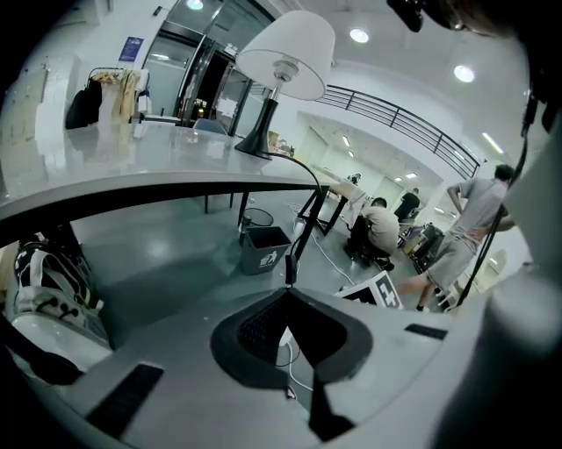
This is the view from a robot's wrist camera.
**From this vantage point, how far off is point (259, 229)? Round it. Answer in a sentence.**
The distance from the camera to point (259, 229) is 0.8 m.

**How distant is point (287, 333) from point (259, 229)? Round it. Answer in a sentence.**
A string stretched from point (259, 229) to point (287, 333) would measure 0.6 m.

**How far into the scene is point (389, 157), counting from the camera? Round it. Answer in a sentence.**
The z-distance from the camera to point (389, 157) is 3.5 m.

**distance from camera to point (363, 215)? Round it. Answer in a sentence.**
The distance between the lens and point (363, 215) is 1.4 m.

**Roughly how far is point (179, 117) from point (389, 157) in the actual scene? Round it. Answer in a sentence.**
The direct distance between point (179, 117) and point (389, 157) works out to 5.8 m.

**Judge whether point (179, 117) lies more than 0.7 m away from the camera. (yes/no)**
Yes.

